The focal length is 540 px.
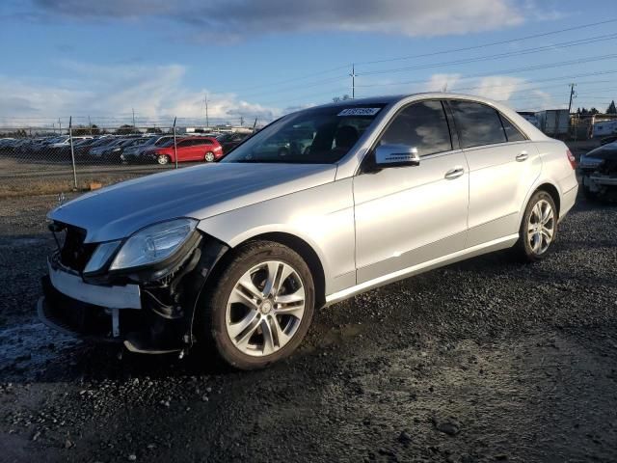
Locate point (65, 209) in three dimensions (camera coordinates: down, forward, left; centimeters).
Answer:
(-14, 351, 159)

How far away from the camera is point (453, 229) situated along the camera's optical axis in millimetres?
4211

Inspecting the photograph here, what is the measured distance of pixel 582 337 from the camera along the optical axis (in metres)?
3.58

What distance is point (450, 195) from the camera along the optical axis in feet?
13.6

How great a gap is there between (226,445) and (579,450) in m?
1.57

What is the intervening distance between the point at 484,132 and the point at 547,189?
3.43ft

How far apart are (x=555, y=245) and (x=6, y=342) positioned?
5480 mm

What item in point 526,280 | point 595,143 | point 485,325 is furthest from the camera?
point 595,143

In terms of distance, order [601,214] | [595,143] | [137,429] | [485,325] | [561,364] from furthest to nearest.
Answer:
1. [595,143]
2. [601,214]
3. [485,325]
4. [561,364]
5. [137,429]

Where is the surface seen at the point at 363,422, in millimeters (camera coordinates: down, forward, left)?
(929, 2627, -271)

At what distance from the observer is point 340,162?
11.9 ft

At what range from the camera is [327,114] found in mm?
4461

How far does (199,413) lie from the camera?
275 cm

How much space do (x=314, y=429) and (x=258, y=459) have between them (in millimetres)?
334

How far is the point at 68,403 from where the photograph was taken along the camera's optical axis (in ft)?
9.45

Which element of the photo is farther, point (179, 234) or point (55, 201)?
point (55, 201)

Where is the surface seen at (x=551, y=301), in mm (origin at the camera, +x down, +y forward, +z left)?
(556, 4277, -1935)

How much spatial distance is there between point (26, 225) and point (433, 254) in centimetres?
690

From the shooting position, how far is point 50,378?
3.17 m

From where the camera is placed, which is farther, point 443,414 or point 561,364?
point 561,364

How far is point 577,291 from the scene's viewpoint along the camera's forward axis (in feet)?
14.7

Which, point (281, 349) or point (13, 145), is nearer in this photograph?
point (281, 349)

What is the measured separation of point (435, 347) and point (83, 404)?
83.3 inches
